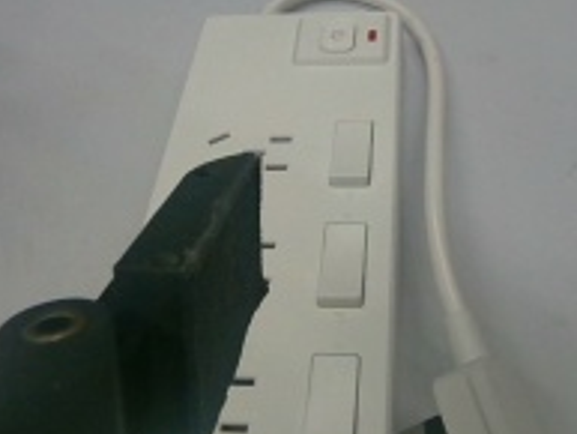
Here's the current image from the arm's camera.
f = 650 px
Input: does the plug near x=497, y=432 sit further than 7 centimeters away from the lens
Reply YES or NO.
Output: YES.
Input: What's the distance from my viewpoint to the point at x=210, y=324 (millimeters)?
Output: 79 millimeters.
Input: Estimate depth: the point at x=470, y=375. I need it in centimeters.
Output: 16.8 centimeters.
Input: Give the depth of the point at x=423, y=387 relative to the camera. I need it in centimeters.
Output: 20.4 centimeters.
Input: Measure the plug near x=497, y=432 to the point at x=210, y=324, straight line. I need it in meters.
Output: 0.108 meters.
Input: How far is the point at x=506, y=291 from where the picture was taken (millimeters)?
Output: 215 millimeters.
